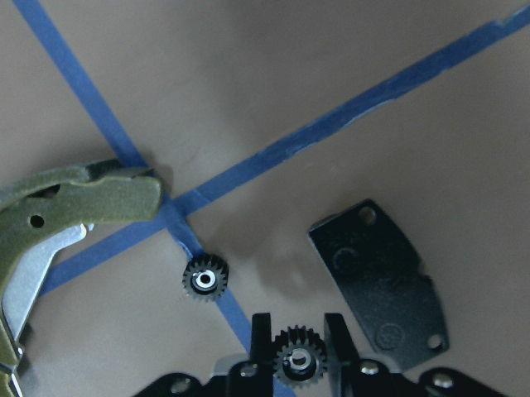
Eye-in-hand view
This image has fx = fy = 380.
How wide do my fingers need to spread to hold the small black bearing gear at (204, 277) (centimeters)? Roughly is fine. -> around 2 cm
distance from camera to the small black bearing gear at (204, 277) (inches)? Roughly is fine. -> around 7 in
